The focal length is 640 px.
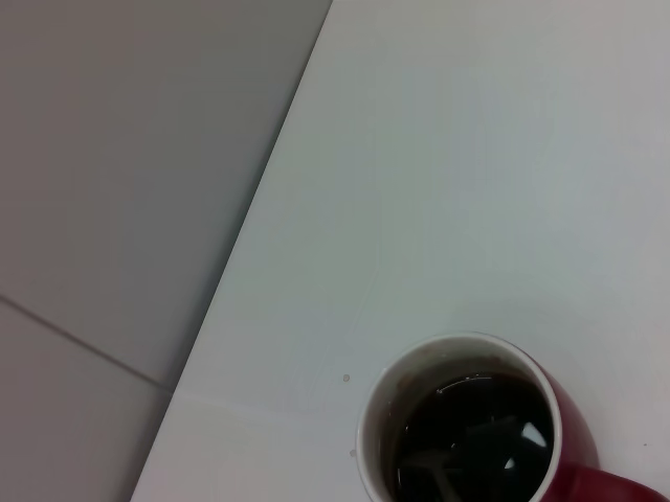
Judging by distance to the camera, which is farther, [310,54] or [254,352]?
[310,54]

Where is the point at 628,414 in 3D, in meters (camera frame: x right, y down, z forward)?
(0.139, 0.075, 0.298)

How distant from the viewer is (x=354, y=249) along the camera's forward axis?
1.375ft

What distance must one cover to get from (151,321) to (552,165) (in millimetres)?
266

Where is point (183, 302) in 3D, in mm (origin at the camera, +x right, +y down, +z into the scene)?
(-98, 33, 435)

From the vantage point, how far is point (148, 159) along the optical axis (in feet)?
1.302

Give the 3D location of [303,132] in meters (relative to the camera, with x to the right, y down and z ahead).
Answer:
(-0.020, -0.095, 0.499)

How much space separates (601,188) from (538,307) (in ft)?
0.261

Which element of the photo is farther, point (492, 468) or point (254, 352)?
point (254, 352)

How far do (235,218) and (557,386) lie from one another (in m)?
0.260

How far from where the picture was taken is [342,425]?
361 mm

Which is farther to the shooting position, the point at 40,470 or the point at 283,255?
the point at 283,255

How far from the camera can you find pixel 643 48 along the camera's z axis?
396 mm

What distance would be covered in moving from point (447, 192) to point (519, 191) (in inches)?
1.79

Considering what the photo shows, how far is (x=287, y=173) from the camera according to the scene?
1.589ft

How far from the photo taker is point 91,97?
0.356 meters

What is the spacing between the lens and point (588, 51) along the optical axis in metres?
0.414

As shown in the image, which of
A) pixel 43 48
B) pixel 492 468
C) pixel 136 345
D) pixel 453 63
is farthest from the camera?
pixel 453 63

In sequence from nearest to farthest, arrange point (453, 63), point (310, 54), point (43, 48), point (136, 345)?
1. point (43, 48)
2. point (136, 345)
3. point (453, 63)
4. point (310, 54)

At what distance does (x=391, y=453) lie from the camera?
0.948 ft

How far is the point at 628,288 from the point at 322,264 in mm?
184

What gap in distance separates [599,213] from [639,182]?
27 mm

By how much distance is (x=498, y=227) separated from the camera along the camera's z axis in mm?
378
